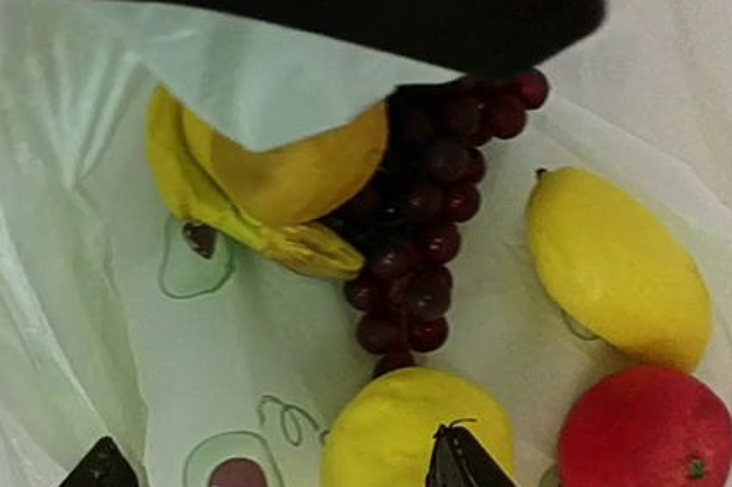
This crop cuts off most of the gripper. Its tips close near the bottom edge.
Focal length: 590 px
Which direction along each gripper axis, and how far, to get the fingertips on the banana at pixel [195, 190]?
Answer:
left: 33 mm, down: 24 mm, forward: 144 mm
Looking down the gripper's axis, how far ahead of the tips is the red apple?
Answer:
roughly 52 mm
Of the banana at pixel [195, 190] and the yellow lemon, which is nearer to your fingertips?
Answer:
the yellow lemon
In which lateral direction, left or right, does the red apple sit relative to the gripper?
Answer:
right
